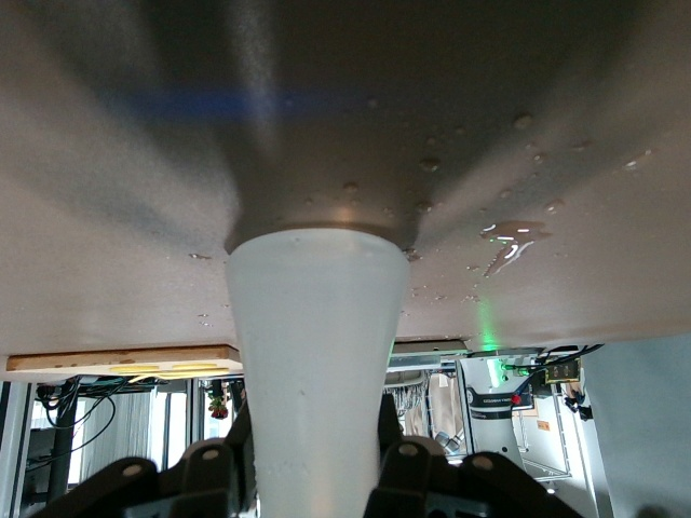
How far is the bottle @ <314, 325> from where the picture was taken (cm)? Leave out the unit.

12.7

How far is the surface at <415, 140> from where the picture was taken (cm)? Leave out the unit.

9.1

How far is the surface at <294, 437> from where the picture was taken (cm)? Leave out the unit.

12.3

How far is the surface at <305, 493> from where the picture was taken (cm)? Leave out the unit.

12.0

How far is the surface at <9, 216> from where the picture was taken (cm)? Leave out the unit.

11.5

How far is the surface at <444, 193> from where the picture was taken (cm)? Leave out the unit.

11.8

